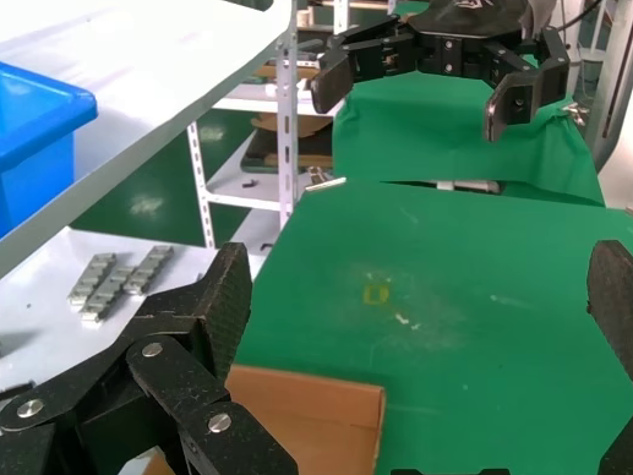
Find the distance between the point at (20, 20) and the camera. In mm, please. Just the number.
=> 609
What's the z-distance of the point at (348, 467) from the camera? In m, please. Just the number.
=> 0.495
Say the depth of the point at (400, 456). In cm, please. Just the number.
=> 50.0
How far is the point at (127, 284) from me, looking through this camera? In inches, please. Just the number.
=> 36.1
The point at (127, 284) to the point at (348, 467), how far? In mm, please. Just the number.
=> 556
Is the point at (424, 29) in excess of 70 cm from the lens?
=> No
